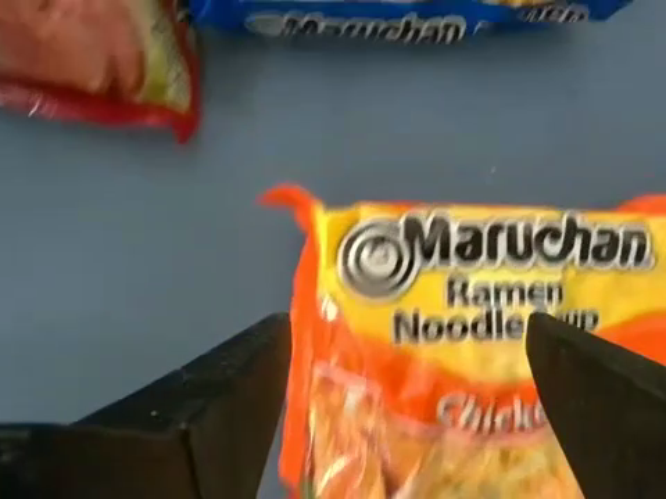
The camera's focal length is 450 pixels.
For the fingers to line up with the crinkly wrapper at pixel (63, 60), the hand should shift 9.0cm left.
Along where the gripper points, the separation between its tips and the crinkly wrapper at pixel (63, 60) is 2.9cm.
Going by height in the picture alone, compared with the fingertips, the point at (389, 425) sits lower.
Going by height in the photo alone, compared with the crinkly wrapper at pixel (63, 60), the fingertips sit lower.
